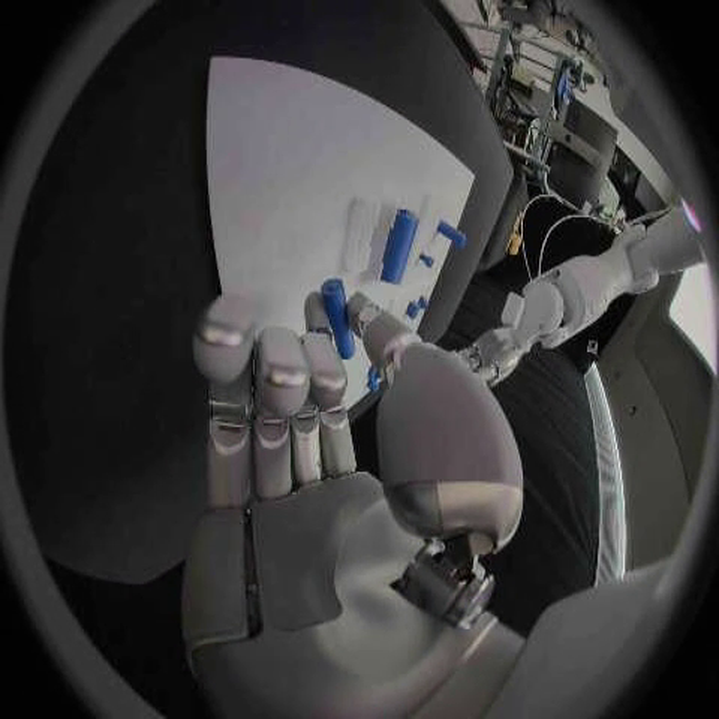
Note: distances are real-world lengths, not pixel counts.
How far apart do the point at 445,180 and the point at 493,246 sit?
1.22 metres

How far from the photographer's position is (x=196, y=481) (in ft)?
0.59

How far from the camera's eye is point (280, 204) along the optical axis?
11.5cm

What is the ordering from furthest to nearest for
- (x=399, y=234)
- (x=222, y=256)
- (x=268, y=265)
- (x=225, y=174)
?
(x=399, y=234)
(x=268, y=265)
(x=222, y=256)
(x=225, y=174)

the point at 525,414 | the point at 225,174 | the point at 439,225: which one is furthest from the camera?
the point at 525,414

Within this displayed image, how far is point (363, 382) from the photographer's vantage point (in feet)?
1.28

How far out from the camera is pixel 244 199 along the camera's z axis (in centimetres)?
9.7

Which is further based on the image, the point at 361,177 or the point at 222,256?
the point at 361,177

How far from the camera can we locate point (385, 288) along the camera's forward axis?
263 mm

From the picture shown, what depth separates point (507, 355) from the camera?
29.8 cm

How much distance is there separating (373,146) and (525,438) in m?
1.38

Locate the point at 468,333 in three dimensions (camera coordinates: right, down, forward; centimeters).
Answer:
(87.8, -15.8, 144.5)

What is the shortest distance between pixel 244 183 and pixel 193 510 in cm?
31.4

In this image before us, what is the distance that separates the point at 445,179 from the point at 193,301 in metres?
0.31

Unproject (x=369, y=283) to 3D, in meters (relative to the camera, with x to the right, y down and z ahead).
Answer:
(0.015, -0.071, 0.234)

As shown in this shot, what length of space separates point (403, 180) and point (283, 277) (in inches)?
5.75

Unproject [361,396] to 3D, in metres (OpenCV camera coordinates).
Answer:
(0.011, 0.066, 0.433)

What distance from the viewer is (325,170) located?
12.1 centimetres

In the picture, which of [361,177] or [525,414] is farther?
[525,414]

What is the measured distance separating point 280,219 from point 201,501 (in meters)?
0.29

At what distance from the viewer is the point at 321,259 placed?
0.548 feet

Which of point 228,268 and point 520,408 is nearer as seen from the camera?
point 228,268

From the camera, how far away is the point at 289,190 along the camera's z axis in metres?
0.11
